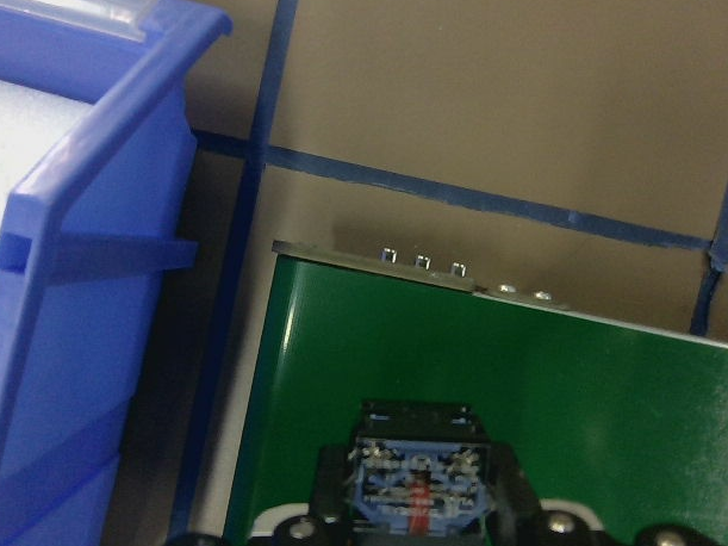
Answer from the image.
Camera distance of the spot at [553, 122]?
0.283 m
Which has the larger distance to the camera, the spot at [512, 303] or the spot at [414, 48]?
the spot at [414, 48]
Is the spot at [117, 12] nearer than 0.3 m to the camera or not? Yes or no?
yes
